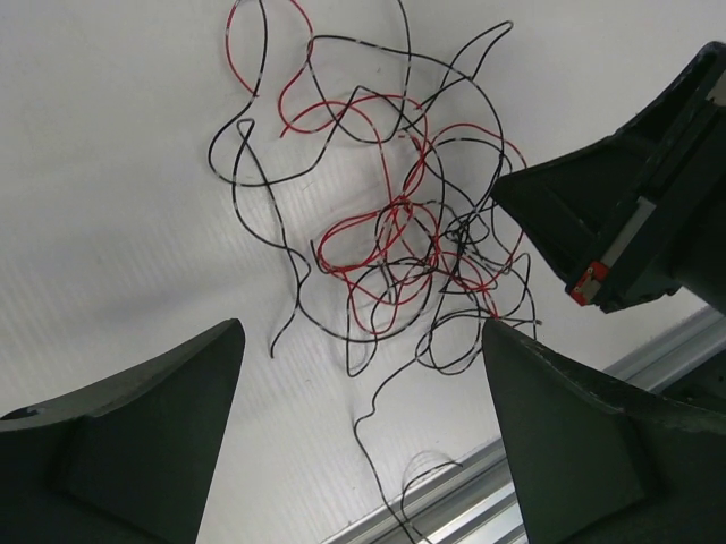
From the lens, the spot at [77, 519] is about 69 millimeters away.
From the lens, the spot at [295, 432] is about 262 millimeters away.
From the lens, the spot at [177, 313] is about 233 millimeters away.
From the lens, the spot at [144, 166] is about 221 millimeters away.
